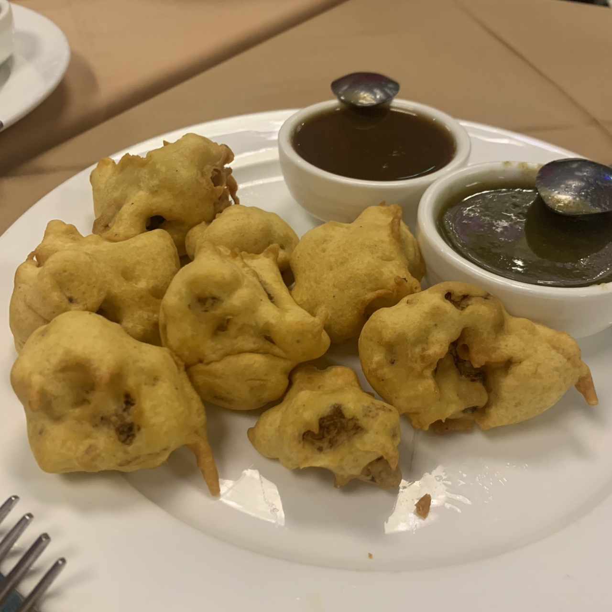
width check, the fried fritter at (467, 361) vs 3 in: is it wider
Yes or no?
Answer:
no
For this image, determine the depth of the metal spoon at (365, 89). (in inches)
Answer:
about 14.6 in
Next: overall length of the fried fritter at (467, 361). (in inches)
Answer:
about 2.9 in
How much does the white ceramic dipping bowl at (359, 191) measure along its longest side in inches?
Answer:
about 2.7 in
